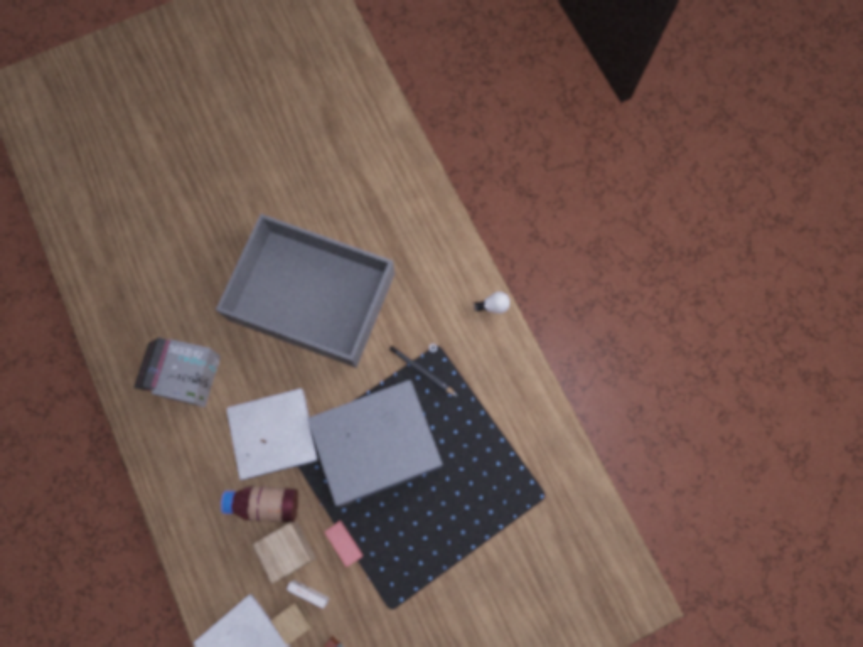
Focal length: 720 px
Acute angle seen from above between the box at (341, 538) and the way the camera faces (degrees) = 35
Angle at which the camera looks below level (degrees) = 76
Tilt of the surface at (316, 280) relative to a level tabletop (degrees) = 0
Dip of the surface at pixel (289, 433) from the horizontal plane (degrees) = 0
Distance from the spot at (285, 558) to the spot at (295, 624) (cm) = 8.5
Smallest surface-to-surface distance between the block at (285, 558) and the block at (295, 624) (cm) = 3.6
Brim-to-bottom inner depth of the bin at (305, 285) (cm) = 5.6
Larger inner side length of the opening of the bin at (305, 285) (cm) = 19.7
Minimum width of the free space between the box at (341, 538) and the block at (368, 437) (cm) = 2.1
